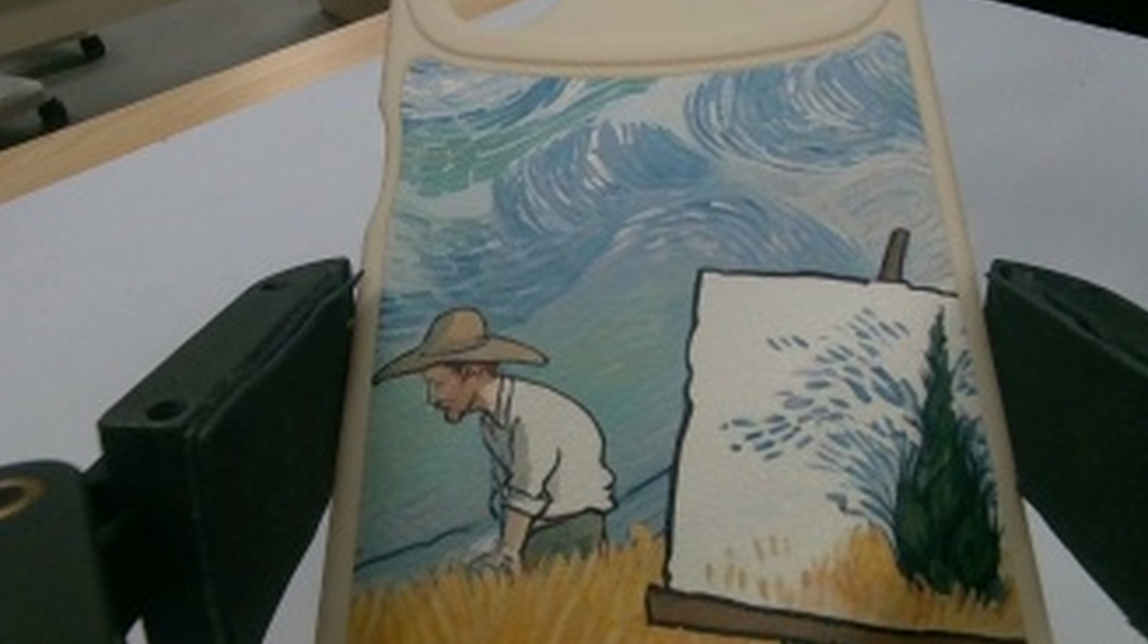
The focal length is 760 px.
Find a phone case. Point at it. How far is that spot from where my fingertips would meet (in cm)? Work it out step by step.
Where the fingertips would meet: pixel (655, 298), depth ≈ 11.2 cm
Phone case: pixel (673, 474), depth ≈ 7.8 cm
Ahead = object depth − fingertip depth = 7.8 − 11.2 = -3.4 cm
Right of the fingertips ≈ -0.1 cm
Down from the fingertips ≈ 1.6 cm
Distance = √(ahead² + right² + down²) = √((-3.4)² + (-0.1)² + 1.6²) = 3.8 cm
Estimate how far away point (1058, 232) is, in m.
0.276
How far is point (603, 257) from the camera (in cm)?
8.8
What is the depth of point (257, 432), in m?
0.067
